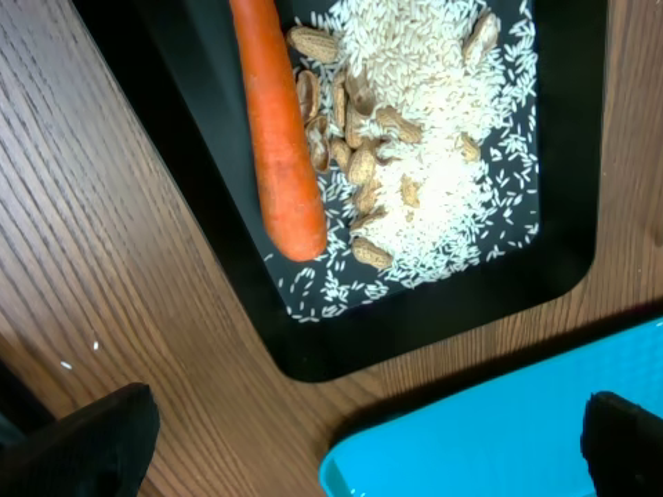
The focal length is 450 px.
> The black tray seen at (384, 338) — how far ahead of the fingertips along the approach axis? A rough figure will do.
0.15 metres.
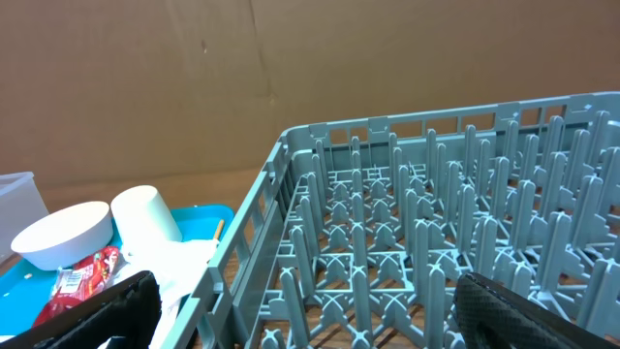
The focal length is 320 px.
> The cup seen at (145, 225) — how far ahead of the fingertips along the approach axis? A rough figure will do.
0.26 metres.
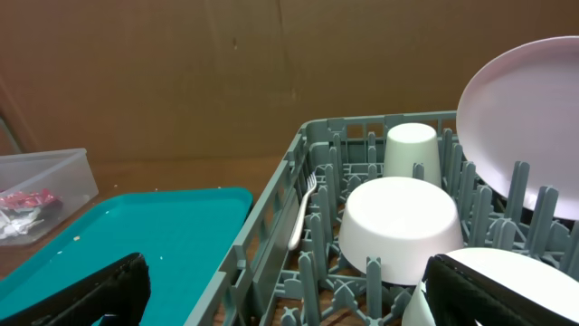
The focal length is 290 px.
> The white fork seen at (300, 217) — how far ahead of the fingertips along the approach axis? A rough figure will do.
0.24 metres.
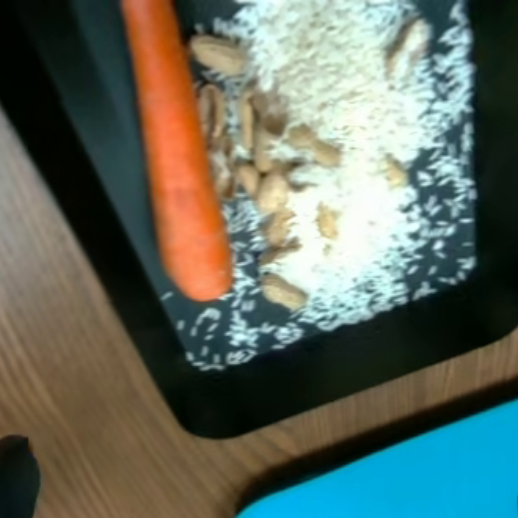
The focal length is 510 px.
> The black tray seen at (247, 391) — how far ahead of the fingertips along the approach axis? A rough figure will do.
0.15 metres.
